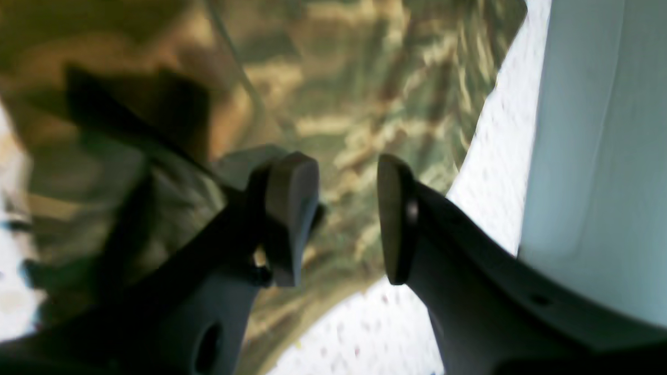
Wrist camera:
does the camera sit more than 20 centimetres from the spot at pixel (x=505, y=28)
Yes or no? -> Yes
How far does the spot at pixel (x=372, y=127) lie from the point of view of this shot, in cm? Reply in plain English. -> From the viewpoint of this photo, the spot at pixel (x=372, y=127) is 27.0 centimetres away.
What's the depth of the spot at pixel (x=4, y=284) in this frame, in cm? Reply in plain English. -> From the viewpoint of this photo, the spot at pixel (x=4, y=284) is 13.6 centimetres away.
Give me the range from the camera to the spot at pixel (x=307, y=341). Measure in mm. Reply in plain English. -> The camera sees the spot at pixel (x=307, y=341) at a depth of 281 millimetres.
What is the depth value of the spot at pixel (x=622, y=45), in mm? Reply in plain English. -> The depth of the spot at pixel (x=622, y=45) is 460 millimetres.
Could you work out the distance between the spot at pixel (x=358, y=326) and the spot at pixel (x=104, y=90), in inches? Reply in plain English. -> In the real scene, the spot at pixel (x=358, y=326) and the spot at pixel (x=104, y=90) are separated by 12.0 inches, point to point.
